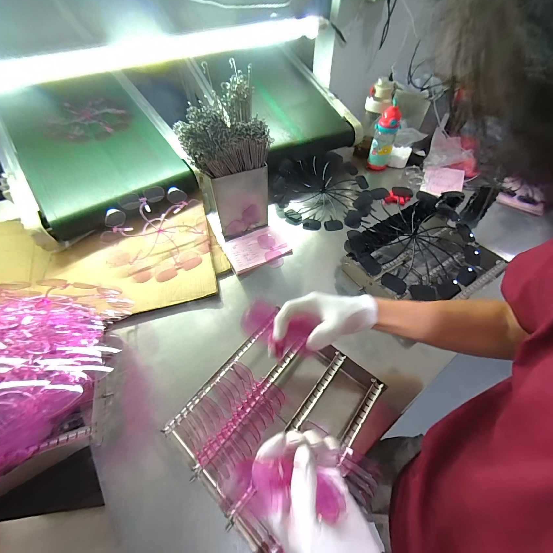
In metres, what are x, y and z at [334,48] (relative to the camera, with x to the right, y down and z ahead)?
(0.226, -0.889, 0.972)

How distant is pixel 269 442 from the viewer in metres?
0.28

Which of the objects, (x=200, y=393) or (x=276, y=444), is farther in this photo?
(x=200, y=393)

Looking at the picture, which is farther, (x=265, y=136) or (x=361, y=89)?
(x=361, y=89)

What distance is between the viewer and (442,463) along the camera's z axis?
328 mm

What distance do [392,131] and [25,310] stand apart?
1.12 metres

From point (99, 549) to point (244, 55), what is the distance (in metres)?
1.46

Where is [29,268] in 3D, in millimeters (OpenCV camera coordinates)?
(-656, -23, 674)

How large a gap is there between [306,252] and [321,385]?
1.227 feet

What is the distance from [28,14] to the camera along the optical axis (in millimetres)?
736

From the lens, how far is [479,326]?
36.1cm

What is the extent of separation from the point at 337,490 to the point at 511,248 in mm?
2147

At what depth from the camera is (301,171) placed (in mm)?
867

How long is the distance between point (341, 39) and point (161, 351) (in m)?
1.25

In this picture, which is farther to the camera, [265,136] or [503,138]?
[503,138]

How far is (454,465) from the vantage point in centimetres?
30.5

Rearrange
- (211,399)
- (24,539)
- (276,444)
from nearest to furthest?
(276,444), (211,399), (24,539)

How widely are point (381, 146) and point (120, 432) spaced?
1.11m

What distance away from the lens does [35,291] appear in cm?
55.6

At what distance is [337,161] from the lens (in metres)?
0.93

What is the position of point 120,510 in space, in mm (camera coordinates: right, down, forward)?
(-254, 378, 422)

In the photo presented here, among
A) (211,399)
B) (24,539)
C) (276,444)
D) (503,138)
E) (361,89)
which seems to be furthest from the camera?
(361,89)

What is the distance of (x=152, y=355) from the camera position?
0.57 meters
